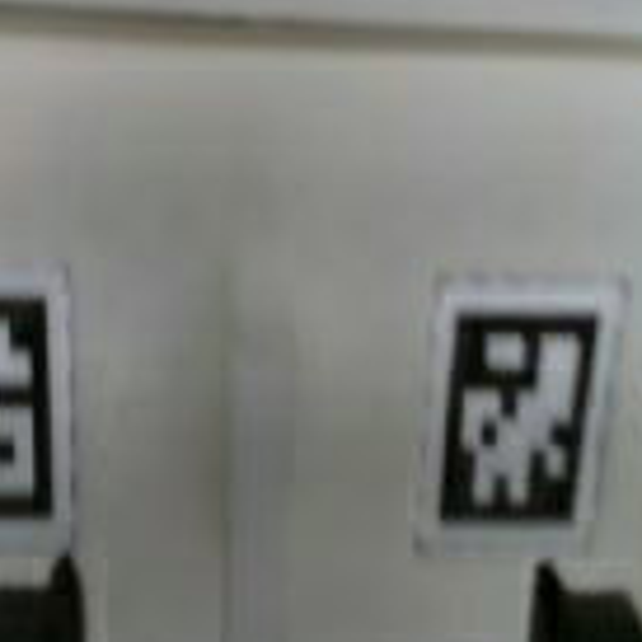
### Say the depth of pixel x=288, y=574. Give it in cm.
11.3 cm

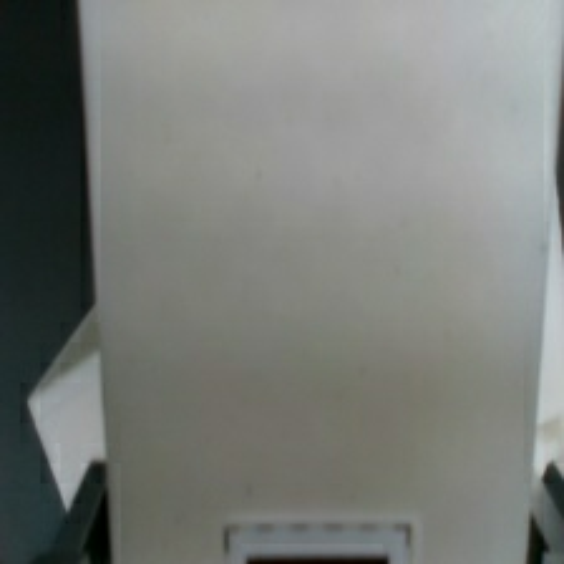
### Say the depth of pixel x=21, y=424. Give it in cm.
24.9 cm

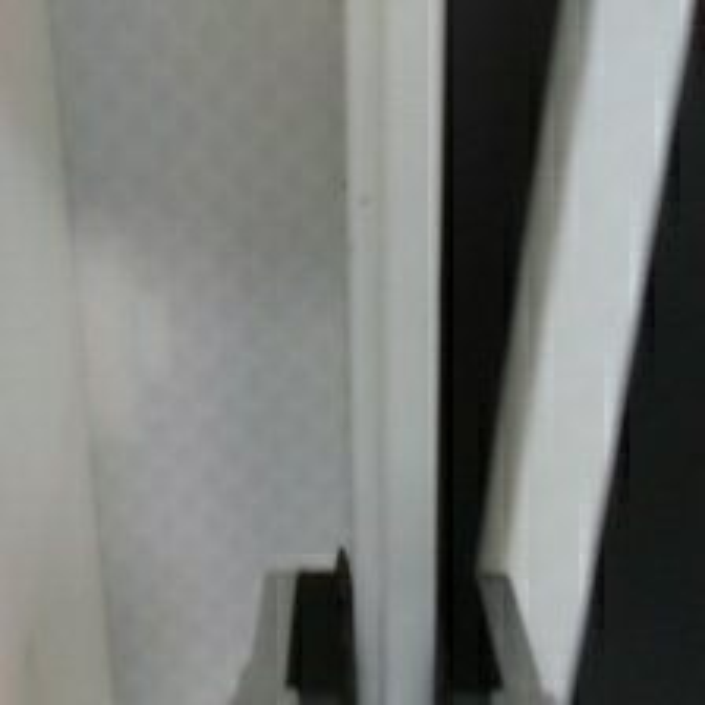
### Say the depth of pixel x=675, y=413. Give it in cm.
14.8 cm

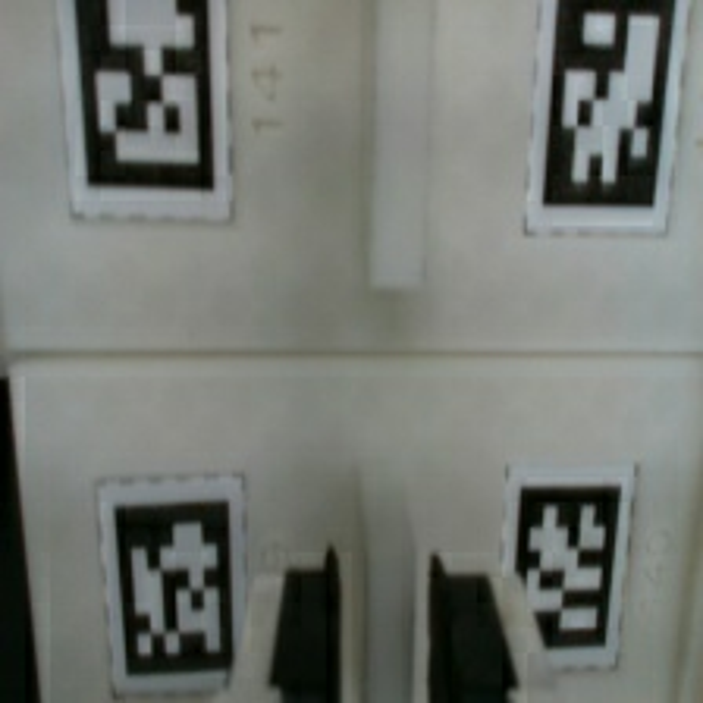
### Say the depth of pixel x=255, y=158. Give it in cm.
8.0 cm

